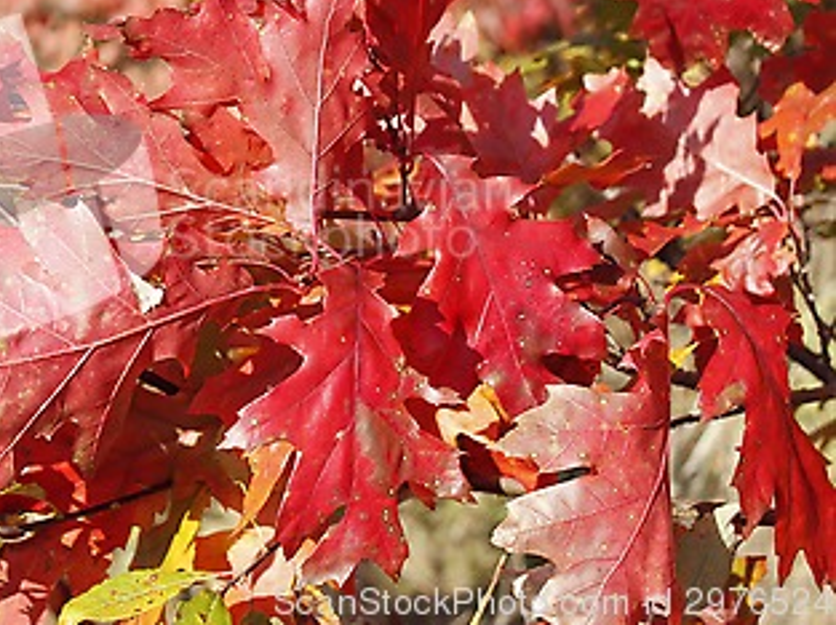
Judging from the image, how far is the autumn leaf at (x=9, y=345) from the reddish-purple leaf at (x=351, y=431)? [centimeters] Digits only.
12
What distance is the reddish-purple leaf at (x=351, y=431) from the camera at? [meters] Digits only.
0.83
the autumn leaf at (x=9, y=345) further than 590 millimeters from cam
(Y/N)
Y
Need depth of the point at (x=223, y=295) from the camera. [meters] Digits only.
0.85
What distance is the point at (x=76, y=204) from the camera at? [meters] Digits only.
0.84
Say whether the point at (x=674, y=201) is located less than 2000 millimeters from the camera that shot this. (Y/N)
Y
